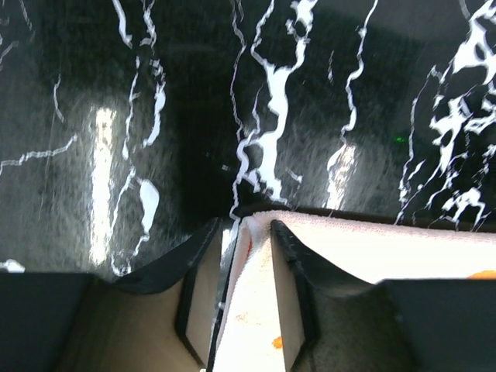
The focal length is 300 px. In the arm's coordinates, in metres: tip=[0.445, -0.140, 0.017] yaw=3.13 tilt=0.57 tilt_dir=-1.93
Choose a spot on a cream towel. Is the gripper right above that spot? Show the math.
Cream towel: pixel (376, 252)
Going straight down, the gripper lands at: (243, 223)
Error right in the picture ≈ 0.076 m
Error up in the picture ≈ -0.023 m
Picture right, in the arm's axes = (cos(yaw), sin(yaw)) = (cos(3.13), sin(3.13)) = (-1.000, 0.012)
Picture up, in the arm's axes = (-sin(yaw), cos(yaw)) = (-0.012, -1.000)
Move = error right × picture right + error up × picture up = 0.076 × (-1.000, 0.012) + (-0.023) × (-0.012, -1.000) = (-0.076, 0.024) m
Goal = tip + move = (0.445, -0.140) + (-0.076, 0.024) = (0.369, -0.116) m
Distance to move = √((-0.076)² + 0.024²) = 0.080 m
Lined up (within 0.02 m)? 0.080 ≥ 0.02, so no
